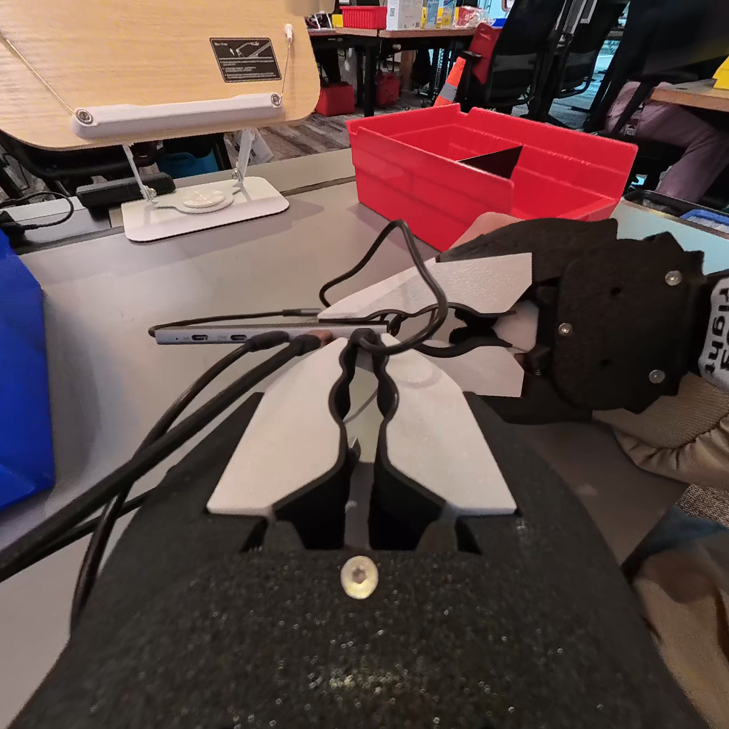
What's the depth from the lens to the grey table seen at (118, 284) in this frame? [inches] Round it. roughly 13 inches
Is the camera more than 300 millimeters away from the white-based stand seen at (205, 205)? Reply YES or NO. YES
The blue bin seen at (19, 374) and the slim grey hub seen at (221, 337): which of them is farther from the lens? the blue bin
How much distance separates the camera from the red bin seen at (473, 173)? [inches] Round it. roughly 11 inches
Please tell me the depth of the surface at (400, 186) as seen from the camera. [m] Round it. roughly 0.38 meters
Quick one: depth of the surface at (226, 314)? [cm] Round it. roughly 31 centimeters
